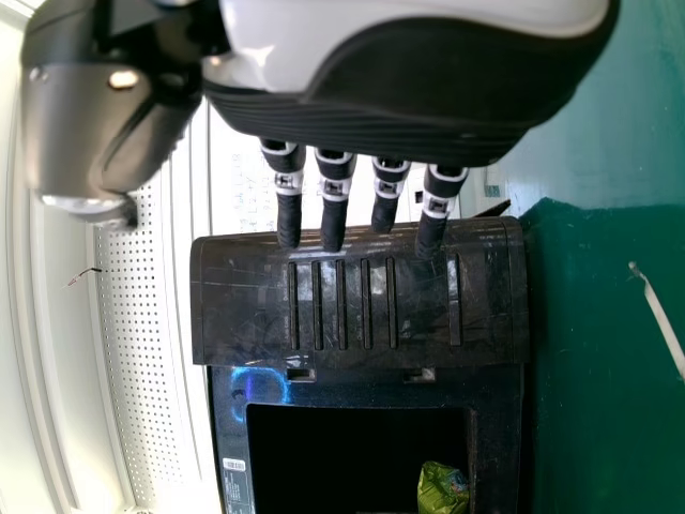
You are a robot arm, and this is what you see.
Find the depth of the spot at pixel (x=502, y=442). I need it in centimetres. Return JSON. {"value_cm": 28.2}
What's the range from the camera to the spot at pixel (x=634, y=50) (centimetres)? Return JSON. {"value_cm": 12.3}
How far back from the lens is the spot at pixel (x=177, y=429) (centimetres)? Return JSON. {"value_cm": 61.2}
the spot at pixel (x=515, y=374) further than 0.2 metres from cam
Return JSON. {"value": true}
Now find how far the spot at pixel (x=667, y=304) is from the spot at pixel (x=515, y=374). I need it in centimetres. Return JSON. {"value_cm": 18.0}
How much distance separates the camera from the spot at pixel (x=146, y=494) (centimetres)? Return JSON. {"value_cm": 61.6}
